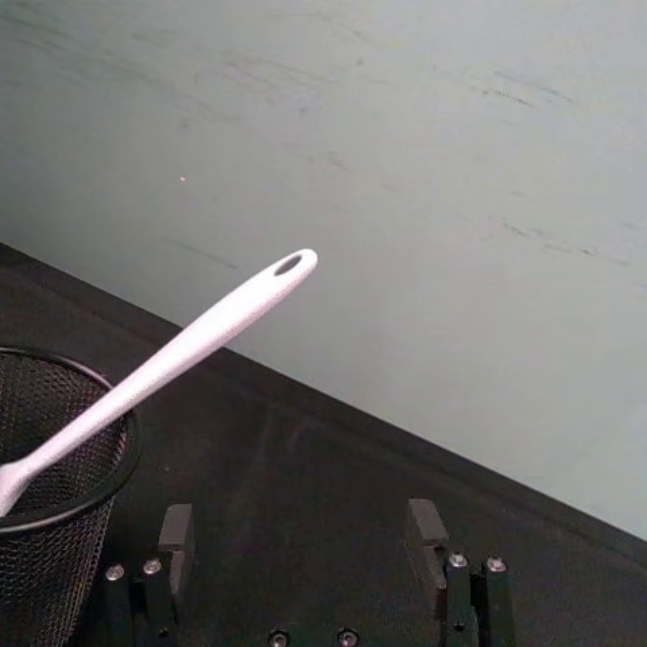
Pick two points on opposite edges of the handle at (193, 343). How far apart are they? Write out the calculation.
Physical size ≈ 13.2 cm
Endpoints: (20, 474), (314, 253)
Apparent size = √((314 - 20)² + (474 - 253)²) = 368 px
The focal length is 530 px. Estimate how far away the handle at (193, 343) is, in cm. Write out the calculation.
Distance = focal length · physical size / apparent size = 530 · 13.2 / 368 = 19.0 cm
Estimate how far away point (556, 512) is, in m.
0.391
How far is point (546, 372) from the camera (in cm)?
68.4
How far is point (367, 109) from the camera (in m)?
0.634
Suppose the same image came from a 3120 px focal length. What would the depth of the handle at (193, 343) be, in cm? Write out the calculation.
Distance = focal length · physical size / apparent size = 3120 · 13.2 / 368 = 111.9 cm
